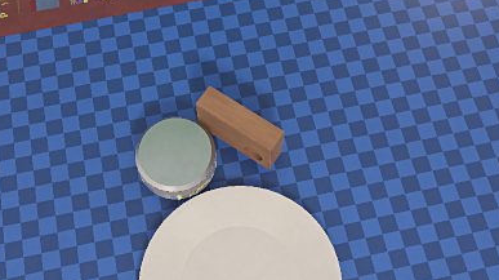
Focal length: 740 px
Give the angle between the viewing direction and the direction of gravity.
around 22 deg
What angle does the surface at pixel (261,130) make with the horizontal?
around 0 deg
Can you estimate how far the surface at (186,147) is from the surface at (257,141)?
around 78 mm
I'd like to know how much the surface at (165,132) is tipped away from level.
around 0 deg
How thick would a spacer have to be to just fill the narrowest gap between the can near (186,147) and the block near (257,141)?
around 7 mm
